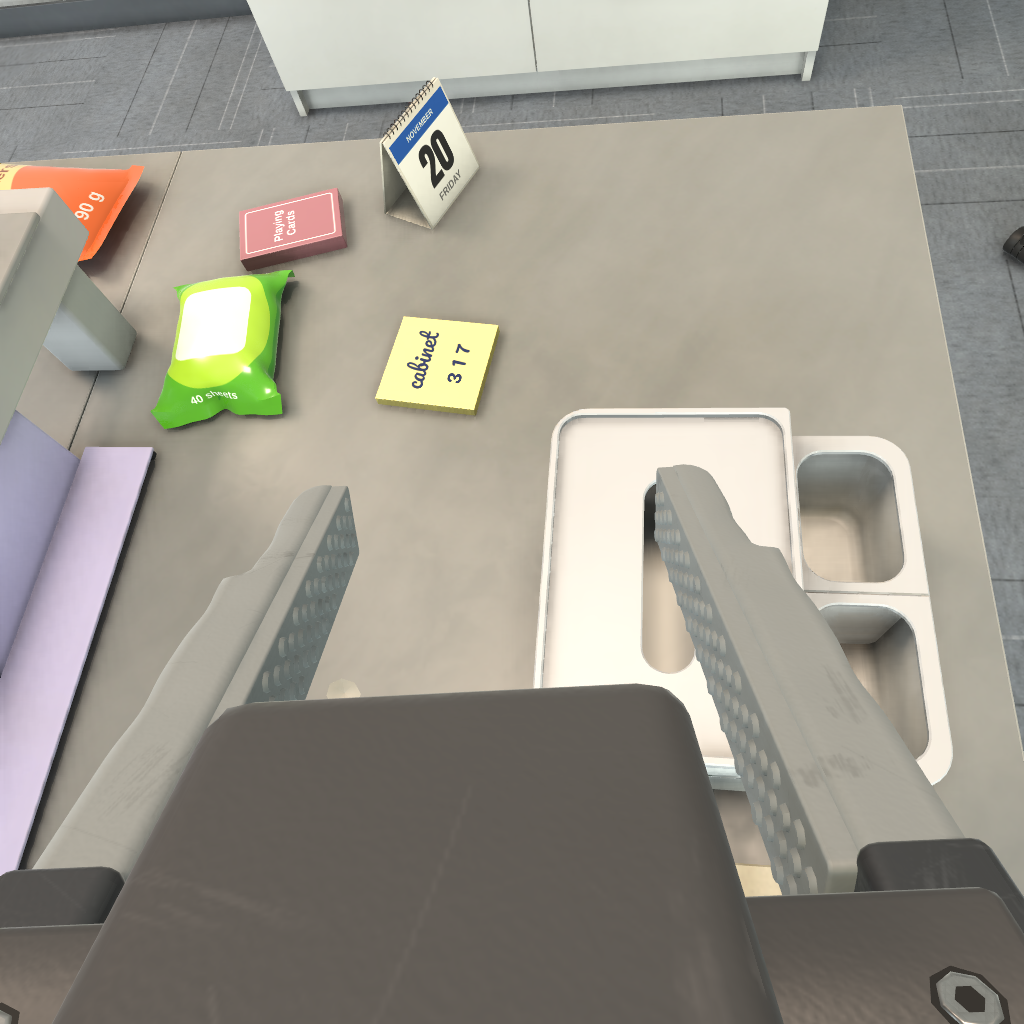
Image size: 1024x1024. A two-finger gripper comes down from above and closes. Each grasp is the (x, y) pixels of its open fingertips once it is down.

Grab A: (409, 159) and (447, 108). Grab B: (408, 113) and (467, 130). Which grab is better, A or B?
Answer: B

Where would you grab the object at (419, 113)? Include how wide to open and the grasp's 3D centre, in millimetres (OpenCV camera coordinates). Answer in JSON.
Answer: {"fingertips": [[371, 168], [464, 112]], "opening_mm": 90, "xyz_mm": [-75, -297, 621]}

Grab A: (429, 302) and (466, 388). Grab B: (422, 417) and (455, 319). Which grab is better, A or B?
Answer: B

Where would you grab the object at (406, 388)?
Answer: [[383, 360], [497, 372]]

